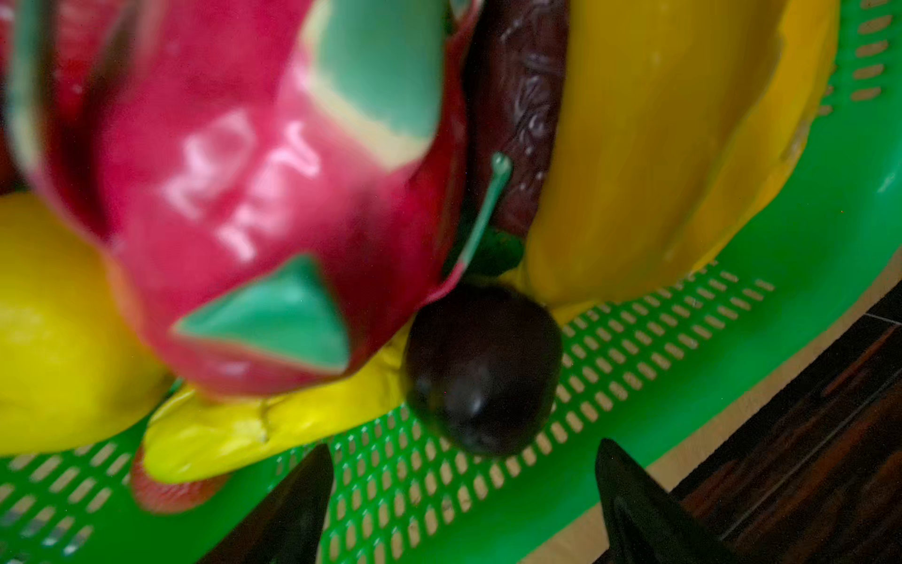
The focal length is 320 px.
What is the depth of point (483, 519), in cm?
11.6
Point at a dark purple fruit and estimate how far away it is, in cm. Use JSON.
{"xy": [484, 351], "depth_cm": 9.9}
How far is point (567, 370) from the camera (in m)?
0.143
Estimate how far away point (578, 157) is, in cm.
6.9
